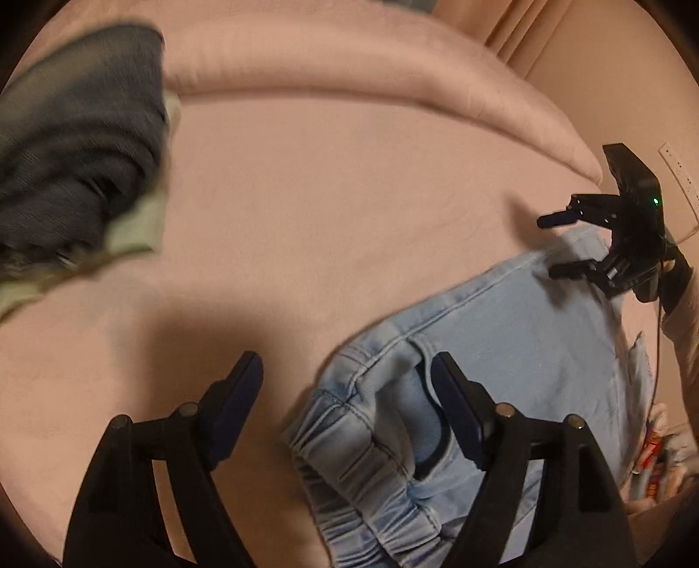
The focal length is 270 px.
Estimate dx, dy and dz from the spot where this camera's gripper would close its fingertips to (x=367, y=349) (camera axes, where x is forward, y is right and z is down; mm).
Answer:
(6, 10, -2)

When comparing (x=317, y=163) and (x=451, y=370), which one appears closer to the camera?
(x=451, y=370)

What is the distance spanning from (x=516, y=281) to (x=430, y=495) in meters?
0.19

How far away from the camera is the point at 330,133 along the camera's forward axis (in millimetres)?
216

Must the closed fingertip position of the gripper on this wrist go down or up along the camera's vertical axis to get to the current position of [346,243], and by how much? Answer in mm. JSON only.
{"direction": "up", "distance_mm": 62}

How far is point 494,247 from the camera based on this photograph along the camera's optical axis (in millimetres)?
217

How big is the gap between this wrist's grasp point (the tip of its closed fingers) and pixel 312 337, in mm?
21

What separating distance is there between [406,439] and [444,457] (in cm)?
2.7

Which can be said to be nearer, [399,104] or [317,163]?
[317,163]

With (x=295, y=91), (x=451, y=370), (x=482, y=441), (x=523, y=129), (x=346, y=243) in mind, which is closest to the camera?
(x=482, y=441)

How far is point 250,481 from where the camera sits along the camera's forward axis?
93 millimetres

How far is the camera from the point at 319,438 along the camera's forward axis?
108 mm

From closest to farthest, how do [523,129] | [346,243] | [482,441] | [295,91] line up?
[482,441], [346,243], [295,91], [523,129]

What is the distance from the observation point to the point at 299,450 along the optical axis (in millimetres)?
104

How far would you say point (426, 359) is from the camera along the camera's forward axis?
142mm

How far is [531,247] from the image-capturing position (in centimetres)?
23.9

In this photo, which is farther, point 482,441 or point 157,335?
point 157,335

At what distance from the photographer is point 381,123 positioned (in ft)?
0.81

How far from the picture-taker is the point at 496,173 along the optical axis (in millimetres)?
278

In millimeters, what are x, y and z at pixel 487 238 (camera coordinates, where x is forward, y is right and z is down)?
(218, 127, -44)

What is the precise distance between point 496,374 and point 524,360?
0.04 meters

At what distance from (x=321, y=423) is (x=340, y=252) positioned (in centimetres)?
10.0

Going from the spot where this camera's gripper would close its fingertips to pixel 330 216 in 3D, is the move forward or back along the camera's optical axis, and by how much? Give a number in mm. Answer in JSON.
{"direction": "forward", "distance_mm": 45}

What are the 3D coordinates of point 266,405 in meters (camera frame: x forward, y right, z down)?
(0.114, -0.039, 0.056)

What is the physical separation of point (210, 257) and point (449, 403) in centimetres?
14.1

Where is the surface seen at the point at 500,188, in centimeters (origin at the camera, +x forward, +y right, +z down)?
(26.5, 18.0, -11.6)

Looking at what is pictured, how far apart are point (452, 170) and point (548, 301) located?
16.7cm
